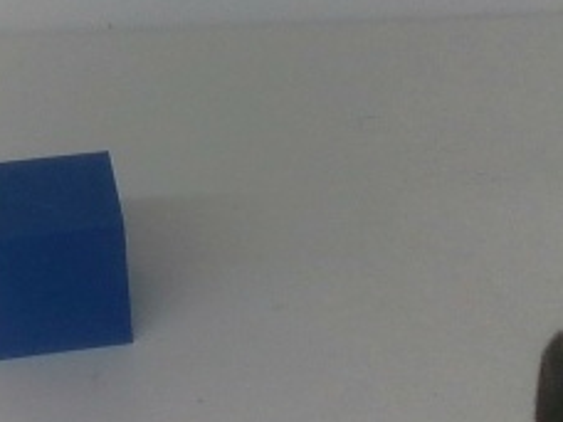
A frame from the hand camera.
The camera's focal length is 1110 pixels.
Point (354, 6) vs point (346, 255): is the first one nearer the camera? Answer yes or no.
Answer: No.
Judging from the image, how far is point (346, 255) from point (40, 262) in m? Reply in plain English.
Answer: The direct distance between point (346, 255) and point (40, 262) works out to 0.129 m.
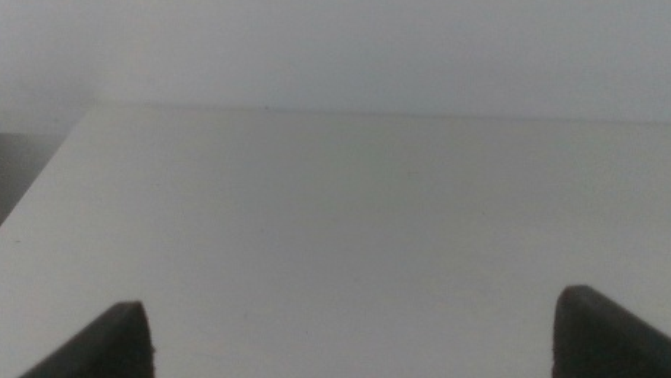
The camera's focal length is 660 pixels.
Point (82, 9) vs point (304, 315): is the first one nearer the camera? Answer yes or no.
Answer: No.
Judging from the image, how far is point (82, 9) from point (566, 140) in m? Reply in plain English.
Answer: The direct distance between point (82, 9) and point (566, 140) works out to 0.455 m.
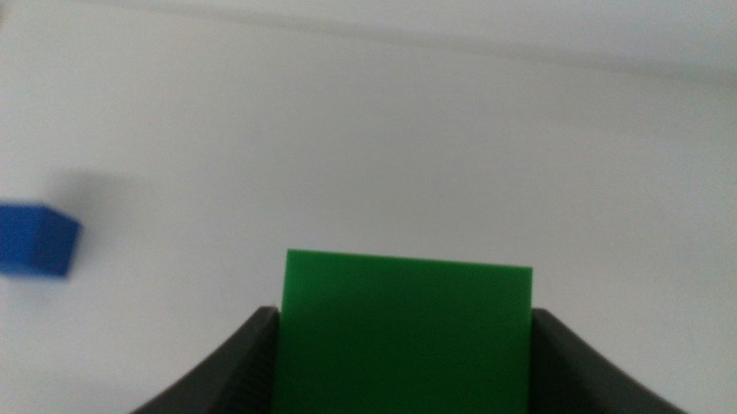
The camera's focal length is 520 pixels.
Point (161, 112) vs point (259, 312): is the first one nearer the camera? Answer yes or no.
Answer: No.
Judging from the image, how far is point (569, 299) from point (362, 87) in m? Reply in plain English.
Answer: The direct distance between point (569, 299) and point (362, 87) works out to 0.237 m.
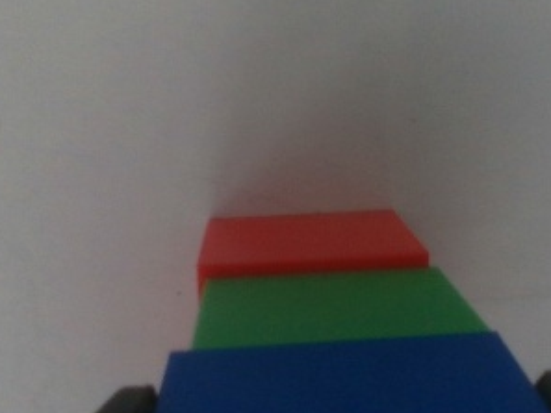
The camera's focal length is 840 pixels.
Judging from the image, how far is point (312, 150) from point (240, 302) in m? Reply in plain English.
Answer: The direct distance between point (312, 150) and point (240, 302) works out to 0.055 m.
